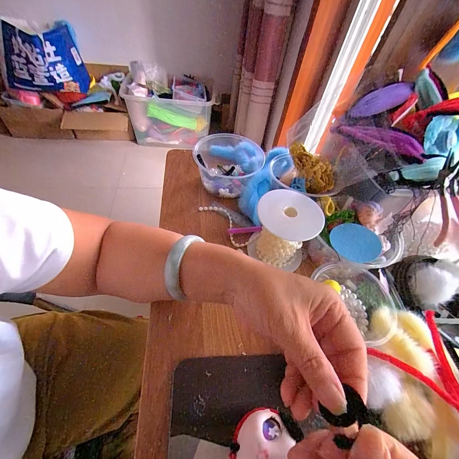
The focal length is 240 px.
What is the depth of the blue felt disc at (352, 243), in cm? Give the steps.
Edge pixels: (330, 243), (382, 243)
Real span ≈ 6.4 cm
Span in pixels = 382 - 330 = 52 px
Distance from the camera = focal length · real span / span in pixels = 240 · 6.4 / 52 = 29.5 cm
